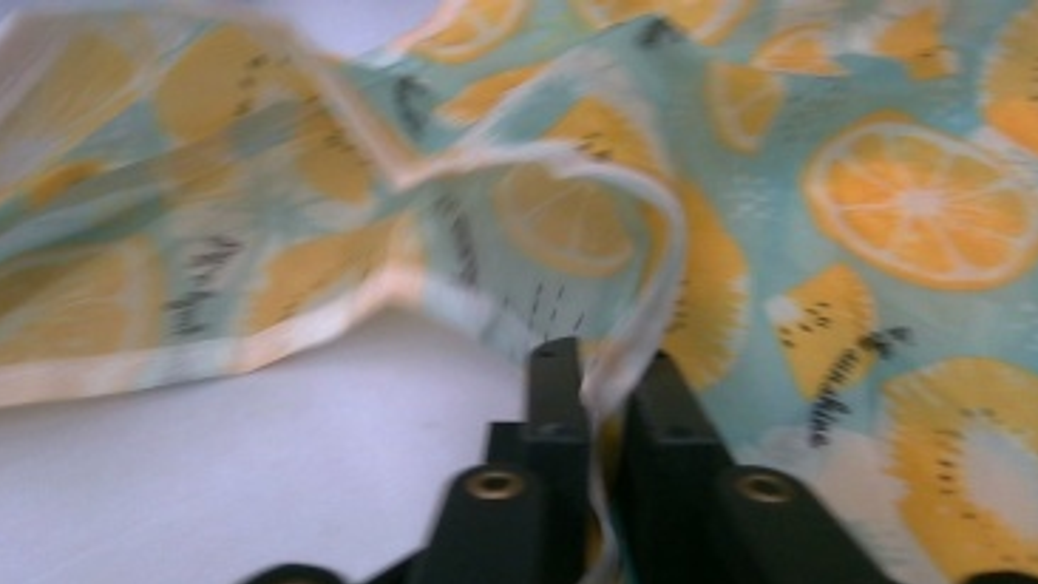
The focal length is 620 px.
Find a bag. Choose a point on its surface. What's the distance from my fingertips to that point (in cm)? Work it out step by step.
Where the fingertips would meet: pixel (580, 375), depth ≈ 11.2 cm
Bag: pixel (925, 214), depth ≈ 11.7 cm
Forward = object depth − fingertip depth = 11.7 − 11.2 = 0.5 cm
Right of the fingertips ≈ 6.6 cm
Down from the fingertips ≈ -3.1 cm
Distance = √(forward² + right² + down²) = √(0.5² + 6.6² + (-3.1)²) = 7.3 cm
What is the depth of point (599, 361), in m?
0.10
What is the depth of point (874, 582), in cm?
5.4
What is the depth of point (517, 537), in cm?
6.1
